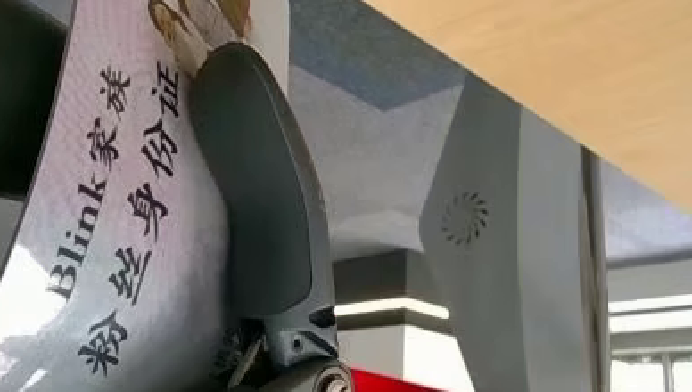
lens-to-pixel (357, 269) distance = 363 centimetres
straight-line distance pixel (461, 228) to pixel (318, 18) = 65 centimetres
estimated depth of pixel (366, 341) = 341 centimetres
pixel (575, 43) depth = 33 centimetres
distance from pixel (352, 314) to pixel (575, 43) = 322 centimetres
